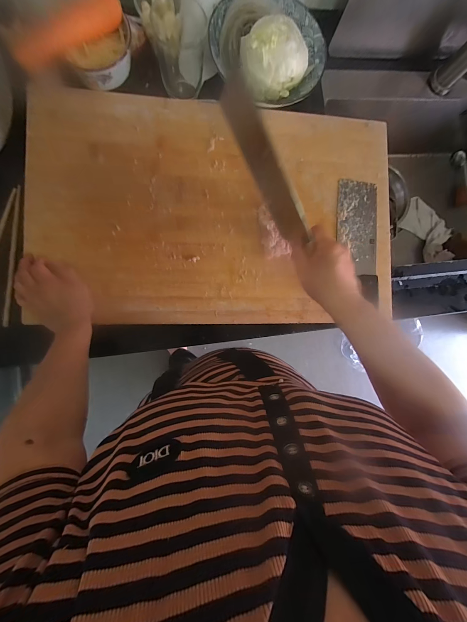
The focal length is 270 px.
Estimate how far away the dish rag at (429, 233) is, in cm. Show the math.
Edge pixels: (409, 200), (452, 258)
Actual span ≈ 19.8 cm
Span in the image = √((452 − 409)² + (258 − 200)²) = 72 px
Distance = focal length × actual span ÷ span in the image = 270 × 19.8 ÷ 72 = 74.2 cm
